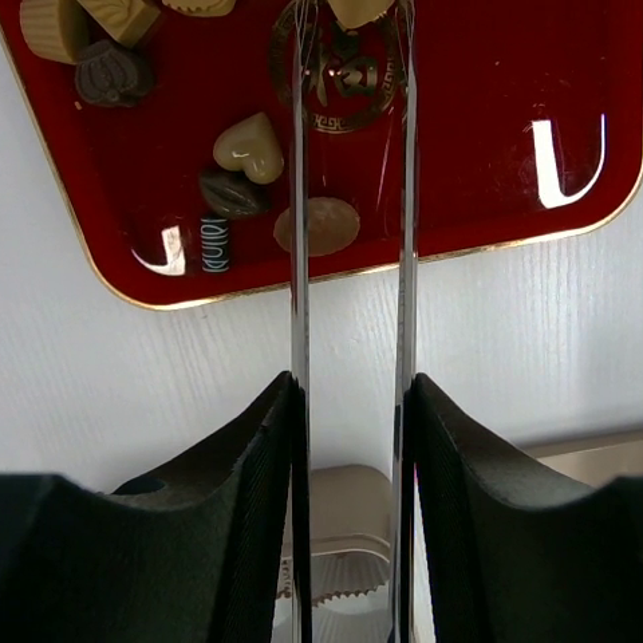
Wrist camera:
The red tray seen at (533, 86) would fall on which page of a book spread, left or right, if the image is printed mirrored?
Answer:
left
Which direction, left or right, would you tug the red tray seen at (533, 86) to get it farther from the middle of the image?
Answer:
right
